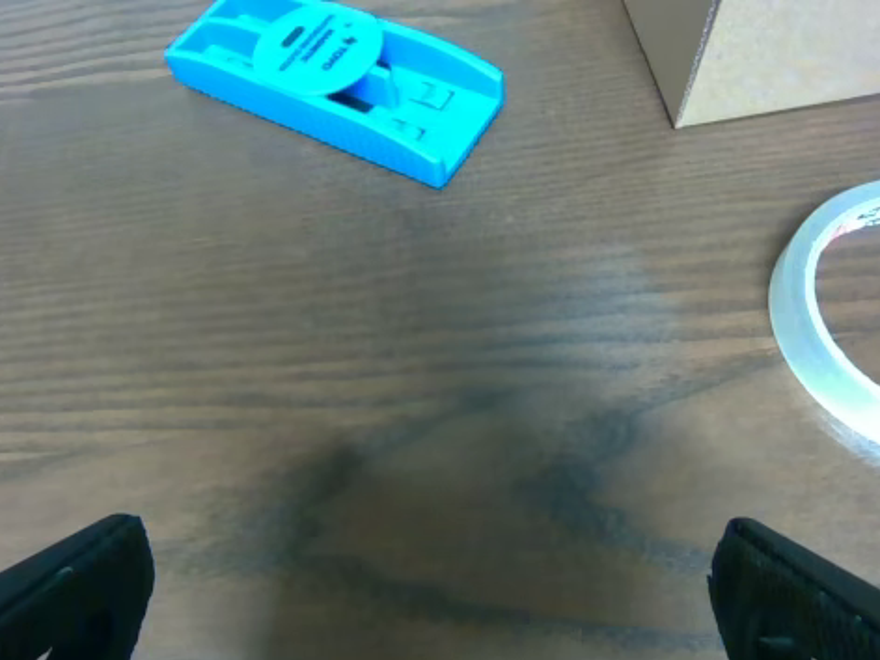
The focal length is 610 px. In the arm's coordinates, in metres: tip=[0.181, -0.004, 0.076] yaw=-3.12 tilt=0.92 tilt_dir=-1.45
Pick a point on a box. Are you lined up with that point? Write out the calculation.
Box: at (750, 56)
Going straight down, the gripper lands at: (459, 589)
Error right in the picture ~ 0.108 m
Error up in the picture ~ 0.172 m
Picture right, in the arm's axes = (cos(yaw), sin(yaw)) = (cos(-3.12), sin(-3.12)) = (-1.000, -0.022)
Picture up, in the arm's axes = (-sin(yaw), cos(yaw)) = (0.022, -1.000)
Move = error right * picture right + error up * picture up = 0.108 * (-1.000, -0.022) + 0.172 * (0.022, -1.000) = (-0.104, -0.174) m
Goal = tip + move = (0.181, -0.004) + (-0.104, -0.174) = (0.077, -0.178) m
Distance to move = sqrt((-0.104)**2 + (-0.174)**2) = 0.203 m
Lined up (within 0.02 m)? 0.203 >= 0.02, so no
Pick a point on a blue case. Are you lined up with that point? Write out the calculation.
Blue case: at (319, 66)
Going straight down, the gripper lands at: (459, 589)
Error right in the picture ~ -0.050 m
Error up in the picture ~ 0.187 m
Picture right, in the arm's axes = (cos(yaw), sin(yaw)) = (cos(-3.12), sin(-3.12)) = (-1.000, -0.022)
Picture up, in the arm's axes = (-sin(yaw), cos(yaw)) = (0.022, -1.000)
Move = error right * picture right + error up * picture up = -0.050 * (-1.000, -0.022) + 0.187 * (0.022, -1.000) = (0.054, -0.186) m
Goal = tip + move = (0.181, -0.004) + (0.054, -0.186) = (0.235, -0.190) m
Distance to move = sqrt(0.054**2 + (-0.186)**2) = 0.194 m
Lined up (within 0.02 m)? 0.194 >= 0.02, so no
